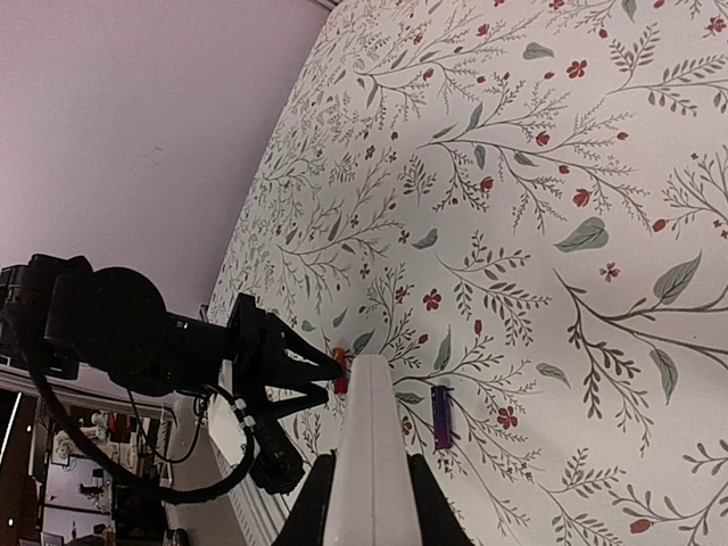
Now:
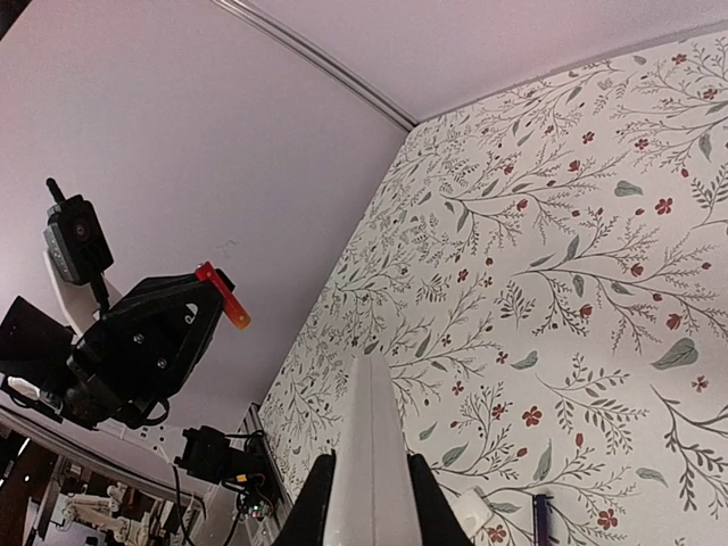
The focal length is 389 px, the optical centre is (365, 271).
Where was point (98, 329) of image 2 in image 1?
moved
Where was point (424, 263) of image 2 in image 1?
[337, 143]
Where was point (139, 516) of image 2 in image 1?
[126, 438]
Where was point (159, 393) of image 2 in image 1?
moved
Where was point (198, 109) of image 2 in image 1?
[106, 23]
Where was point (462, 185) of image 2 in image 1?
[373, 60]
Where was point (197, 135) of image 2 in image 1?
[108, 50]
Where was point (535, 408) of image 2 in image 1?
[434, 291]
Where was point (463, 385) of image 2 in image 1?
[369, 267]
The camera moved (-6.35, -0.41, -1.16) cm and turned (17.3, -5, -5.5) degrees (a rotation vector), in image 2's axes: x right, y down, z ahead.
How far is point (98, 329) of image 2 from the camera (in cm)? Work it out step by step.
In image 1: it moved, so can't triangulate
Depth ≈ 19.4 cm
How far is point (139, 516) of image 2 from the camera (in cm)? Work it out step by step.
In image 1: (126, 438)
Lens distortion: too large to triangulate
Depth ≈ 107.8 cm
